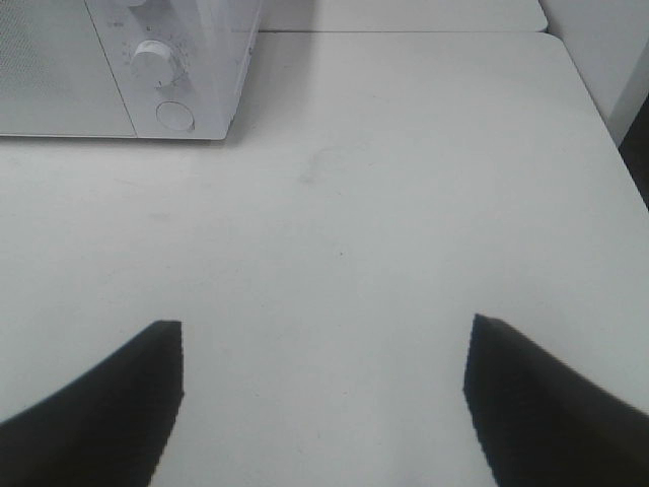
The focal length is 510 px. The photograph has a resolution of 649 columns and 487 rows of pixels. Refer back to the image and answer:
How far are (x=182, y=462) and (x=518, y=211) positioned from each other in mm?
351

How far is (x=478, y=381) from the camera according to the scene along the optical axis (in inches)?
4.48

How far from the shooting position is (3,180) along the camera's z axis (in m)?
0.513

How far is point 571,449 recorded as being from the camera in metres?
0.077

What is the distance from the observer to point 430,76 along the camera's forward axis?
2.035 ft

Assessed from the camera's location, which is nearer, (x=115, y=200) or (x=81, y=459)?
(x=81, y=459)

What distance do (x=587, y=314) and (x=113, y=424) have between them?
1.319 ft

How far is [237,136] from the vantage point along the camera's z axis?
1.809 feet

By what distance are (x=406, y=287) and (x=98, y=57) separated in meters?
0.339

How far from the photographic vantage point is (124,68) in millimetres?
465

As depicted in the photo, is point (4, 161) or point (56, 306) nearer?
point (56, 306)

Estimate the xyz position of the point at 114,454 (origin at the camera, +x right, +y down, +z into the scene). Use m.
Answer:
(-0.035, 0.038, 0.084)

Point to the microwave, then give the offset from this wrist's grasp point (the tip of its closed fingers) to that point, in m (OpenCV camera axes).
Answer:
[153,71], offset (-0.149, -0.164, 0.324)

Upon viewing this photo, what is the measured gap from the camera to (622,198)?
486mm

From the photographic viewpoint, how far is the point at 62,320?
40.6cm

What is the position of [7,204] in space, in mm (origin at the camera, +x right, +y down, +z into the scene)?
(-304, -19, 491)

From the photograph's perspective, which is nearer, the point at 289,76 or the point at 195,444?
the point at 195,444

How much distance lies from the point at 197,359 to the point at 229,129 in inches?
10.71
